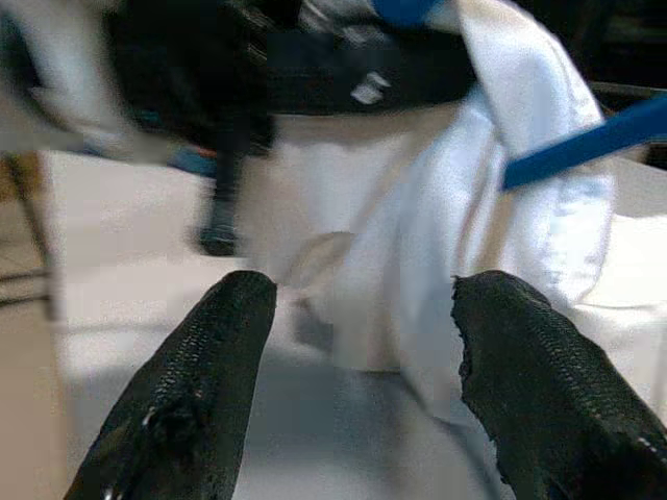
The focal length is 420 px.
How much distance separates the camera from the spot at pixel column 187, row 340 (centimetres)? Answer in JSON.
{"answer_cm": 6.7}
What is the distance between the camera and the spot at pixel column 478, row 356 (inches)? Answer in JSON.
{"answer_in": 3.4}
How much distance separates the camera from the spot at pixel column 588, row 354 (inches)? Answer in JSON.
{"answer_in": 2.6}
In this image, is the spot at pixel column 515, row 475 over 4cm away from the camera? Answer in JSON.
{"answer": true}
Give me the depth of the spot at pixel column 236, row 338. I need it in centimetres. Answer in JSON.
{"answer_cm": 7.4}
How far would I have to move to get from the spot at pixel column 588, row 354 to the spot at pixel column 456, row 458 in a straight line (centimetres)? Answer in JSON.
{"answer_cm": 16.8}
